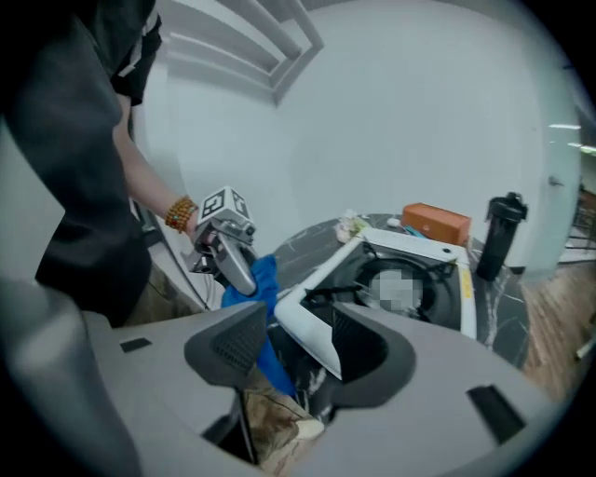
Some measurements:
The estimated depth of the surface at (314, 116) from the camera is 86.4 centimetres.
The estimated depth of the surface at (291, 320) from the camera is 17.6 centimetres.
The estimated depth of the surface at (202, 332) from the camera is 5.3 centimetres.
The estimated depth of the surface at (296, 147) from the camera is 104.1 centimetres.
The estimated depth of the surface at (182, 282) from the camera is 65.0 centimetres.
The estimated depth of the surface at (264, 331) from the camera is 10.1 centimetres.
